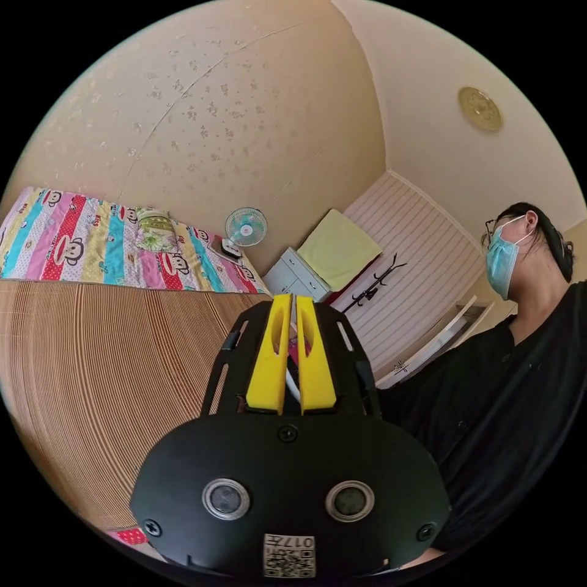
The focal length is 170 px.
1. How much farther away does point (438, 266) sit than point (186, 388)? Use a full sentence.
The range offset of point (438, 266) beyond point (186, 388) is 1.70 m.
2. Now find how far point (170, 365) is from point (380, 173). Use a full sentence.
The distance from point (380, 173) to point (170, 365) is 4.02 m.
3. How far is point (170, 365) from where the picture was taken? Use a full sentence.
Point (170, 365) is at a depth of 0.56 m.
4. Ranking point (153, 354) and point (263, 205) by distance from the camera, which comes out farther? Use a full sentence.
Of point (153, 354) and point (263, 205), the one farther from the camera is point (263, 205).
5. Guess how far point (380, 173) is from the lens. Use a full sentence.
The distance from the camera to point (380, 173) comes out to 2.59 m.
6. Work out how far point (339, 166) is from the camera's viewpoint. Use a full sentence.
Point (339, 166) lies at roughly 1.96 m from the camera.
